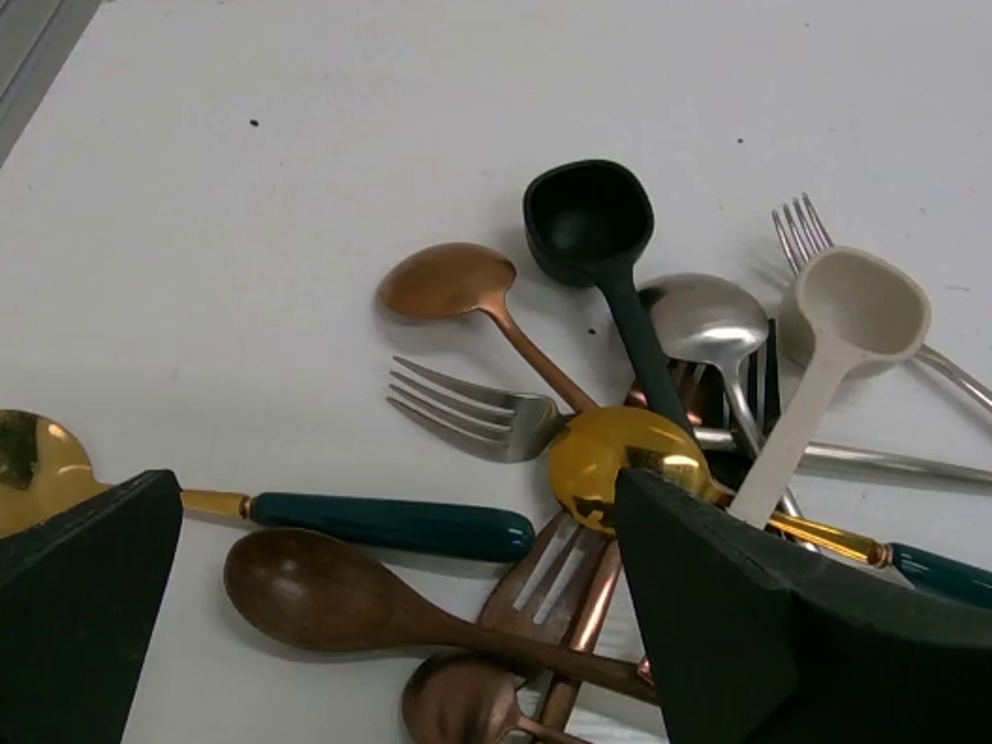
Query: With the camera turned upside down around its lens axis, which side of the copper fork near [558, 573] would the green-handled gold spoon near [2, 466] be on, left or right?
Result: right
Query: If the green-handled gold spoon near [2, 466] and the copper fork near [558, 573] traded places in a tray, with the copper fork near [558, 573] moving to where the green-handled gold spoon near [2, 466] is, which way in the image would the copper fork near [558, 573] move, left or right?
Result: left
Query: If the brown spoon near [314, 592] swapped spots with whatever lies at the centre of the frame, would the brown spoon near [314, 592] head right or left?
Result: right
